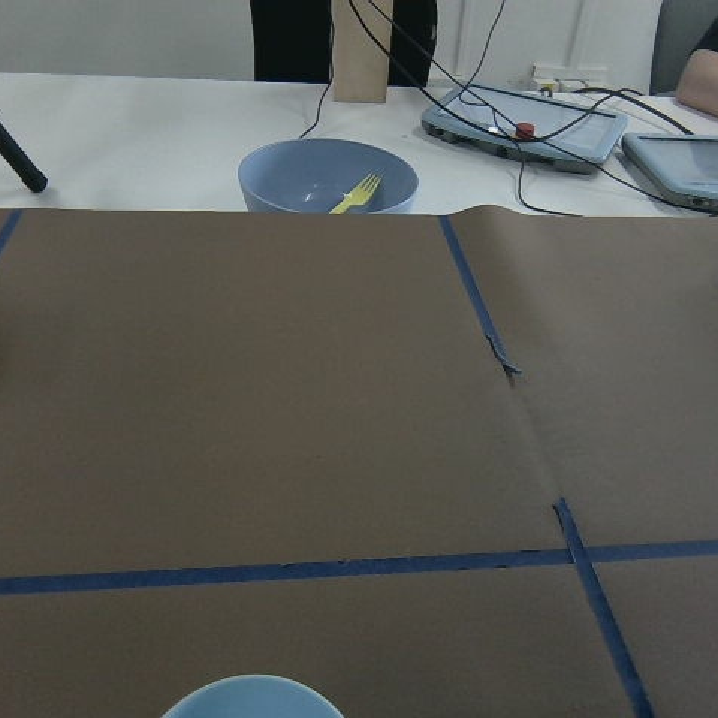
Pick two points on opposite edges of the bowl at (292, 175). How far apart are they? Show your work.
Actual span: about 19.7 cm
Edge pixels: (238, 175), (416, 175)
Span in the image = 416 - 238 = 178 px
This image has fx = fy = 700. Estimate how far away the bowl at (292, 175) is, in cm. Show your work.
Depth = focal length * actual span / span in the image = 700 * 19.7 / 178 = 77.5 cm
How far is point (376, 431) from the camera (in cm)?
45.6
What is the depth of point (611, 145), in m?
1.06
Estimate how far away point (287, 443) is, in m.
0.44
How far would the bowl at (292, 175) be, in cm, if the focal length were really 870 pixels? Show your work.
Depth = focal length * actual span / span in the image = 870 * 19.7 / 178 = 96.3 cm
